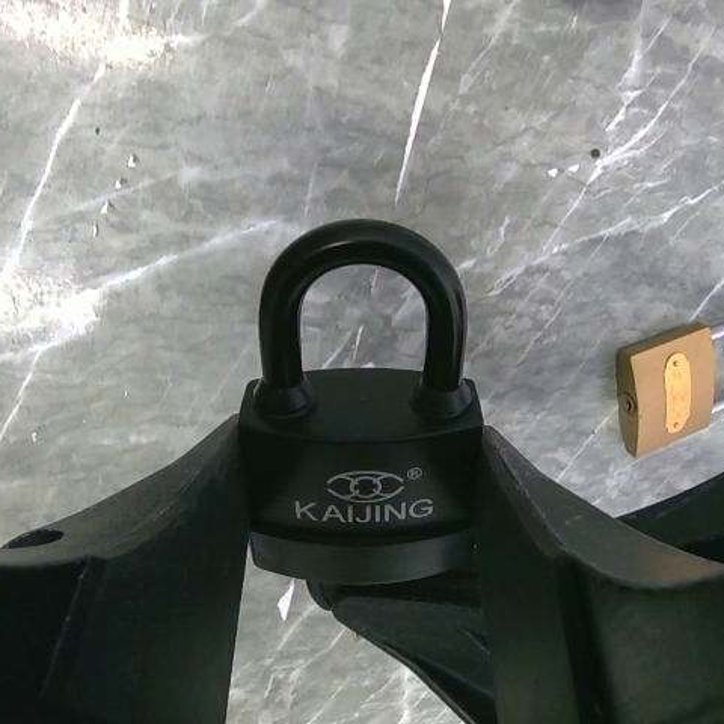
Query: If the robot picked up the brass padlock at (665, 370), would it need to carry it left or right to reach the black padlock at (361, 456)?
A: right
B: left
Result: B
Query: Can you tell me if the black padlock at (361, 456) is too wide for a gripper that opens to 4.2 inches?
A: Yes
B: No
Result: B
Query: The black padlock at (361, 456) is fixed. To meet it, should the brass padlock at (665, 370) go farther from the camera or closer to the camera? Pick one of those two.
A: closer
B: farther
Result: A
